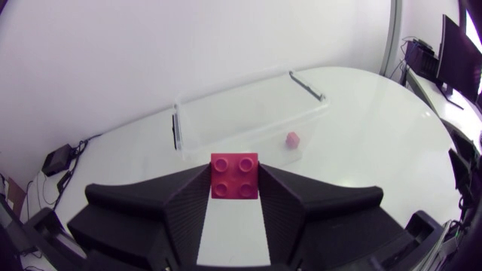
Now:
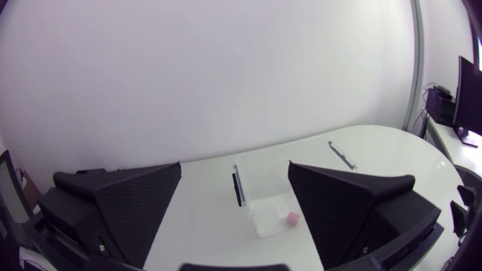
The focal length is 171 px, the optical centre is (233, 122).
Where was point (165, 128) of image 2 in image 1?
[115, 84]
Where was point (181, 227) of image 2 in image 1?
hidden
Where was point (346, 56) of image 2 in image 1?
out of view
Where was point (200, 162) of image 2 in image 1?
[156, 115]
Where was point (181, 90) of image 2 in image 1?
[125, 40]
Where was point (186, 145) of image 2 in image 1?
[139, 99]
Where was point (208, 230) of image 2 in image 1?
hidden
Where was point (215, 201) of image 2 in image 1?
[170, 153]
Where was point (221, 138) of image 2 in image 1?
[174, 86]
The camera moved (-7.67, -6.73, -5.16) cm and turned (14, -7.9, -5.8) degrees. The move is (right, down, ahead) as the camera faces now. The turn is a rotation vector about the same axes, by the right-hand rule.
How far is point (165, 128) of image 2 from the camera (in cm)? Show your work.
In image 1: (115, 84)
Lens distortion: too large to triangulate
Depth by eye: about 63.0 cm
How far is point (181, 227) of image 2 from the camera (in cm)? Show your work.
In image 1: hidden, so can't triangulate
Depth by eye: about 42.3 cm
